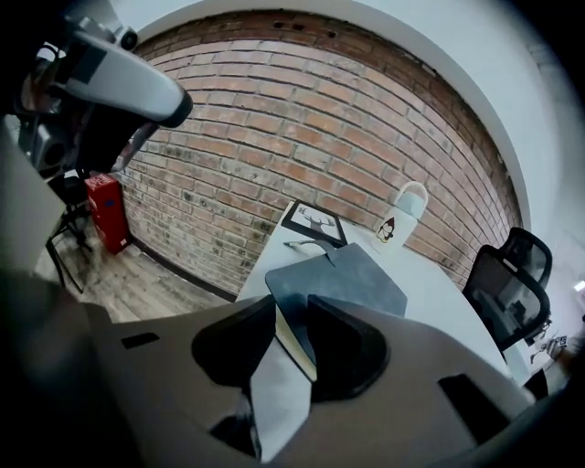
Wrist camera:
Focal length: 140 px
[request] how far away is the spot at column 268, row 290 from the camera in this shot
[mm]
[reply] Roughly 146 mm from the viewpoint.
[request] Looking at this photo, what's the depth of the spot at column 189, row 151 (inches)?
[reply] Roughly 17.0 in.
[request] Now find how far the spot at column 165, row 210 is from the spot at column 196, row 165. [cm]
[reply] Approximately 33.8 cm.
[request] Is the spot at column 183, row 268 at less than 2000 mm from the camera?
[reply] Yes
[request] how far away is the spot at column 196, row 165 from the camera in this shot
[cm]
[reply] 45.6 cm, roughly.
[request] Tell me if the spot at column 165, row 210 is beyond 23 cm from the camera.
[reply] Yes
